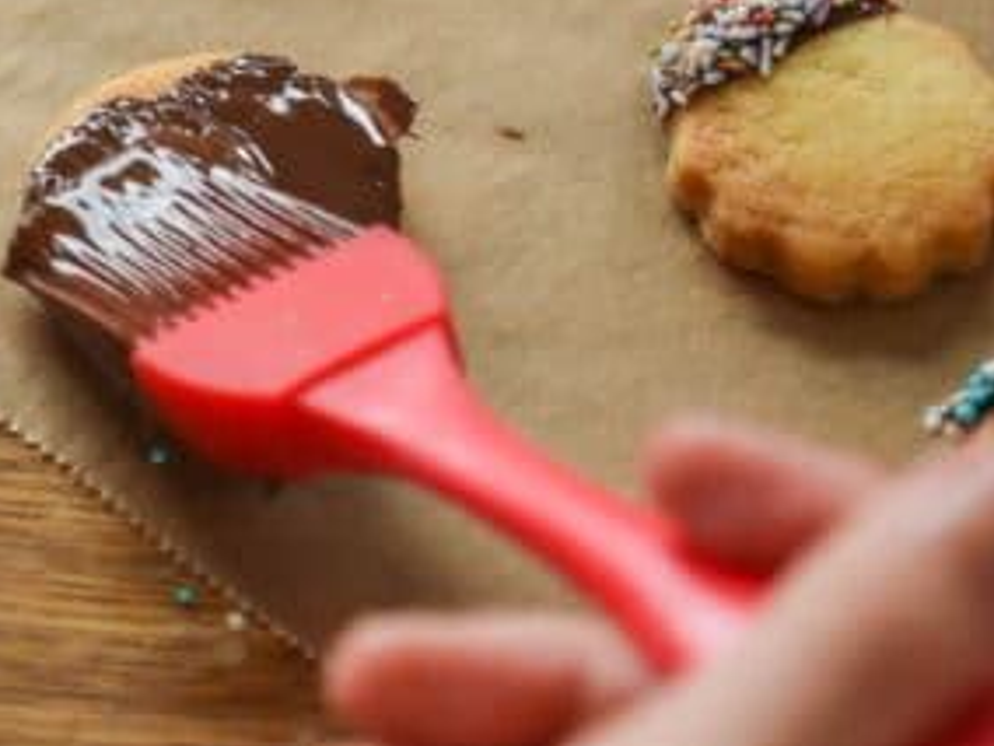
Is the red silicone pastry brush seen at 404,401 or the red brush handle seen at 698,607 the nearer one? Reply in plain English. In the depth comparison of the red silicone pastry brush seen at 404,401 and the red brush handle seen at 698,607, the closer one is the red brush handle.
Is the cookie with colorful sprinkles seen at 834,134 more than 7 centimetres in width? no
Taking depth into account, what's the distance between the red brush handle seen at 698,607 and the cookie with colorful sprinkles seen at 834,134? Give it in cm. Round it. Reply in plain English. The real-world distance between the red brush handle seen at 698,607 and the cookie with colorful sprinkles seen at 834,134 is approximately 14 centimetres.
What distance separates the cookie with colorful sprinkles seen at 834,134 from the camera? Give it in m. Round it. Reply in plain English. The distance between the lens and the cookie with colorful sprinkles seen at 834,134 is 0.54 metres.
